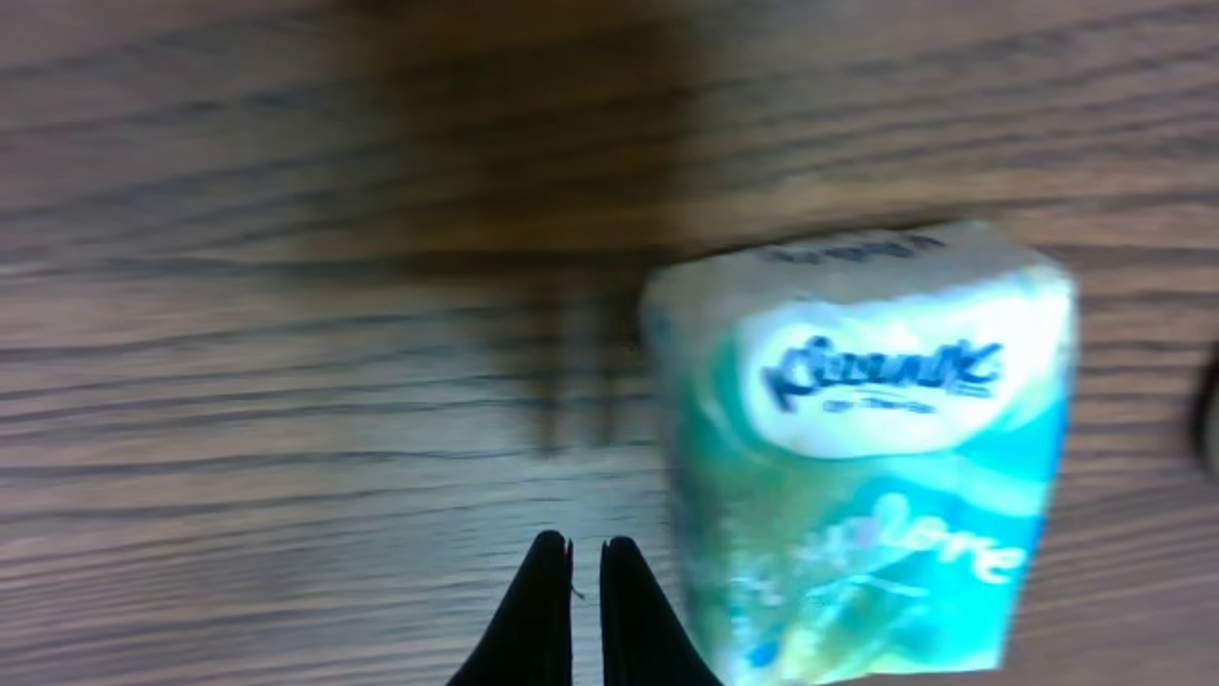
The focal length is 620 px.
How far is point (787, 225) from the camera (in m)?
0.093
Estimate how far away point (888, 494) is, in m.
0.085
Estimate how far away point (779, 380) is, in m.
0.078
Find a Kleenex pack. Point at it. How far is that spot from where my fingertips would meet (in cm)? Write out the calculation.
Where the fingertips would meet: pixel (602, 566), depth ≈ 9.5 cm
Kleenex pack: pixel (865, 351), depth ≈ 7.6 cm
Ahead = object depth − fingertip depth = 7.6 − 9.5 = -1.9 cm
Right of the fingertips ≈ 3.3 cm
Down from the fingertips ≈ -3.3 cm
Straight-line distance = √(ahead² + right² + down²) = √((-1.9)² + 3.3² + (-3.3)²) = 5.0 cm
